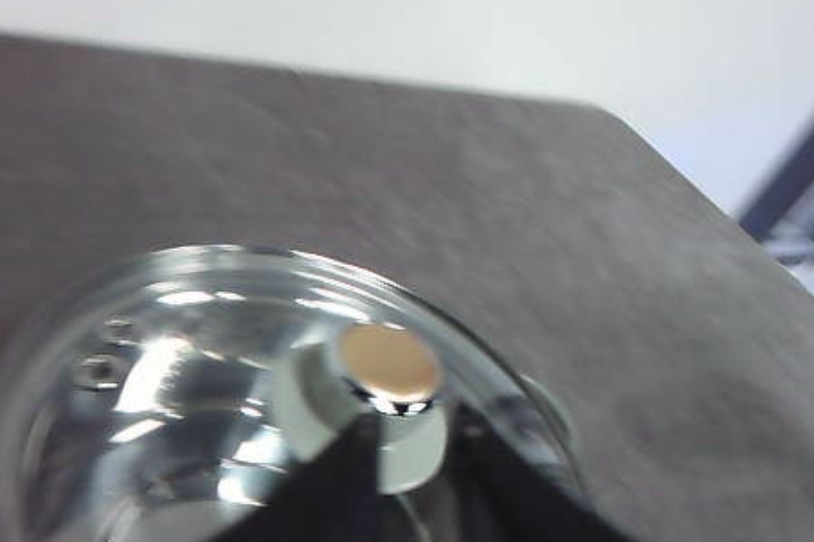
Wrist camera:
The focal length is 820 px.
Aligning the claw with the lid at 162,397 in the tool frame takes 11.1 cm to the left and 10.5 cm down.
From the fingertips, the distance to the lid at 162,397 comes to 25.0 cm.
